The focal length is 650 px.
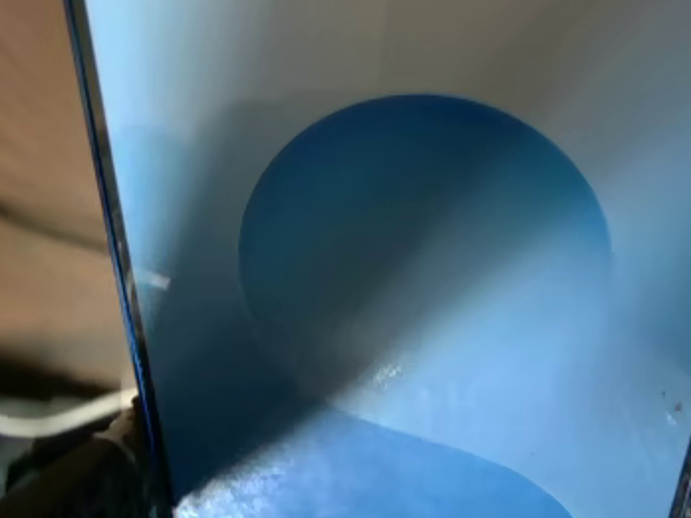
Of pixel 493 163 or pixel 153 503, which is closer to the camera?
pixel 493 163

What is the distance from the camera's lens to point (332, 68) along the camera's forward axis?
0.068 meters

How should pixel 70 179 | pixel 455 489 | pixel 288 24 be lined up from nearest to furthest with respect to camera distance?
pixel 288 24 < pixel 455 489 < pixel 70 179

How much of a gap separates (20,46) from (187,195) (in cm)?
14.4

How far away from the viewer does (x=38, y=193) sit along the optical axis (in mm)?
274

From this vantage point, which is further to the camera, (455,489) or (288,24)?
(455,489)

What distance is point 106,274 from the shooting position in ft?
1.218

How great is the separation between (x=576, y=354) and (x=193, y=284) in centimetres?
4.7

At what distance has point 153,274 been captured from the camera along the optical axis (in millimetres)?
81

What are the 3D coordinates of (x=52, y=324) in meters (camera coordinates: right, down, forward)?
(-0.188, 0.042, 0.446)

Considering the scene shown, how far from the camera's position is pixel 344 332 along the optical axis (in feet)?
0.265

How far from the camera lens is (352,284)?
78 millimetres

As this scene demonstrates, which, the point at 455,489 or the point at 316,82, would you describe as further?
the point at 455,489

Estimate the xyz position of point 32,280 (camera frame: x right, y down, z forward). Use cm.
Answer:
(-16.5, 1.1, 36.7)

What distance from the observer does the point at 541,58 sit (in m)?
0.064

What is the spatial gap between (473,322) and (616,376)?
1.9 centimetres

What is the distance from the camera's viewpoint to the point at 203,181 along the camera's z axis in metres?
0.075

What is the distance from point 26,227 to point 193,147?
26.1cm

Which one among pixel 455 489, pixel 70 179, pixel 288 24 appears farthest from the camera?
pixel 70 179

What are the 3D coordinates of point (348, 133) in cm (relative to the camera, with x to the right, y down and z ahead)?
(0.0, -1.4, 7.0)

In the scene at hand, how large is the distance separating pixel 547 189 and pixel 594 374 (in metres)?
0.025

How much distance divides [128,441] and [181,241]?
0.096 ft

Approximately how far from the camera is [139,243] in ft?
0.261
